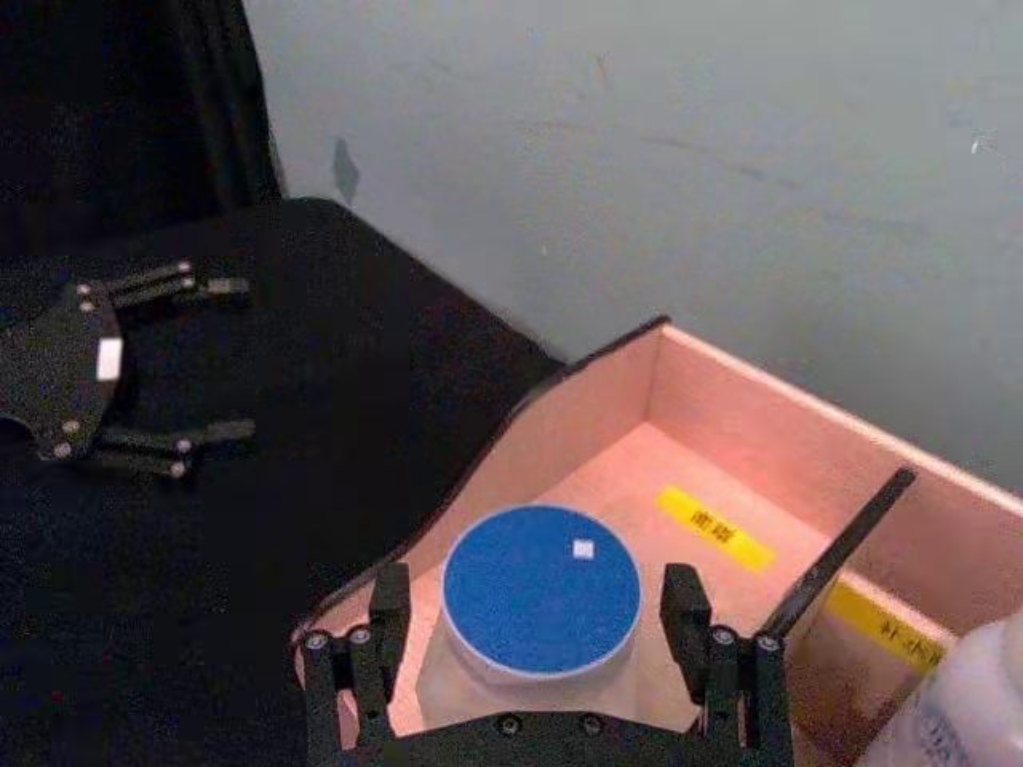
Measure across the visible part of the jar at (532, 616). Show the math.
Real size ≈ 4.4 cm
Edges: (438, 616), (638, 616)
Size in pixels = 638 − 438 = 200 px
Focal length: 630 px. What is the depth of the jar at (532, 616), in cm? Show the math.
Distance = focal length × real size ÷ size in pixels = 630 × 4.4 ÷ 200 = 13.9 cm
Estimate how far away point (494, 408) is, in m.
0.447
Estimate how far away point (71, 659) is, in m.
0.301
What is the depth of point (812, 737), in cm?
22.4
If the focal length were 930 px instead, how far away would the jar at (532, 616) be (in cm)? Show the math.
Distance = focal length × real size ÷ size in pixels = 930 × 4.4 ÷ 200 = 20.5 cm
